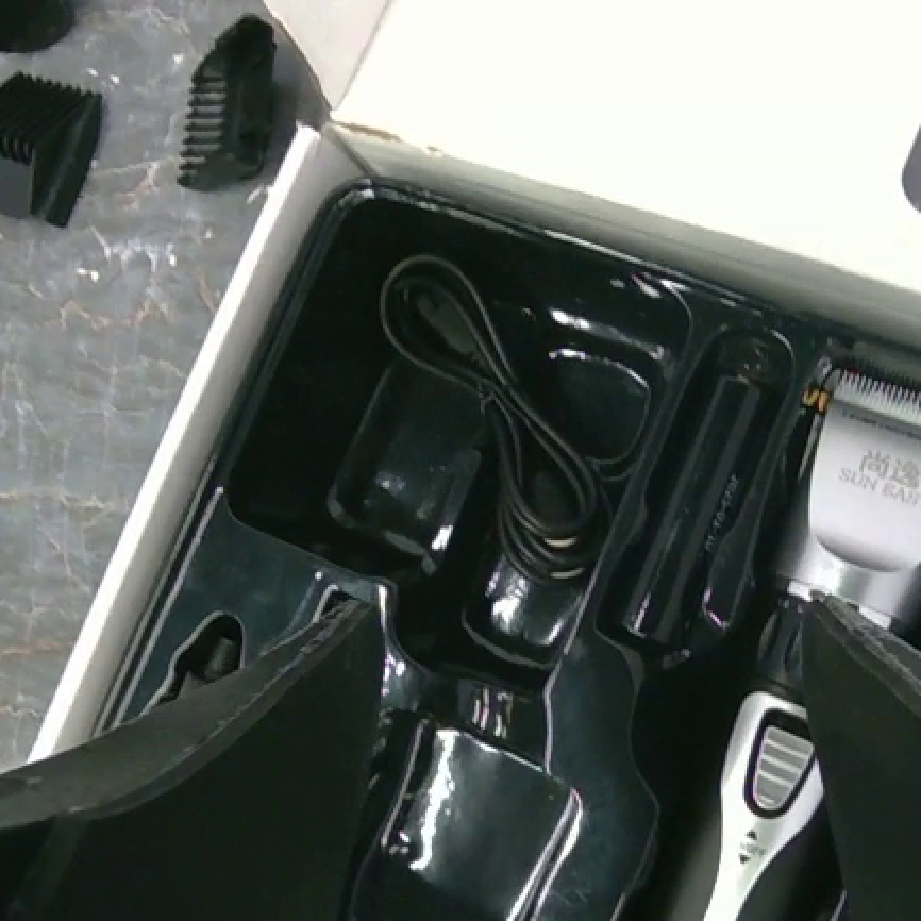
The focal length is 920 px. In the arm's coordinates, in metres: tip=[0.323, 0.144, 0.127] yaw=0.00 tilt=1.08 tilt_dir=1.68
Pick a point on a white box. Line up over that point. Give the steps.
White box: pixel (688, 128)
Where the gripper would land: (654, 638)
Offset right in the picture ≈ 0.012 m
Offset up in the picture ≈ 0.120 m
Picture right, in the arm's axes = (cos(yaw), sin(yaw)) = (cos(0.00), sin(0.00)) = (1.000, 0.000)
Picture up, in the arm's axes = (-sin(yaw), cos(yaw)) = (0.000, 1.000)
Move = offset right * picture right + offset up * picture up = 0.012 * (1.000, 0.000) + 0.120 * (0.000, 1.000) = (0.012, 0.120) m
Goal = tip + move = (0.323, 0.144) + (0.012, 0.120) = (0.335, 0.264) m
Distance to move = sqrt(0.012^2 + 0.120^2) = 0.121 m
Lined up before moving (within 0.02 m)? 0.121 >= 0.02, so no
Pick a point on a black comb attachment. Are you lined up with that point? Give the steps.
Black comb attachment: pixel (30, 128)
Where the gripper would land: (654, 638)
Offset right in the picture ≈ -0.224 m
Offset up in the picture ≈ 0.182 m
Picture right, in the arm's axes = (cos(yaw), sin(yaw)) = (cos(0.00), sin(0.00)) = (1.000, 0.000)
Picture up, in the arm's axes = (-sin(yaw), cos(yaw)) = (0.000, 1.000)
Move = offset right * picture right + offset up * picture up = -0.224 * (1.000, 0.000) + 0.182 * (0.000, 1.000) = (-0.224, 0.182) m
Goal = tip + move = (0.323, 0.144) + (-0.224, 0.182) = (0.099, 0.326) m
Distance to move = sqrt((-0.224)^2 + 0.182^2) = 0.289 m
Lined up (within 0.02 m)? 0.289 >= 0.02, so no
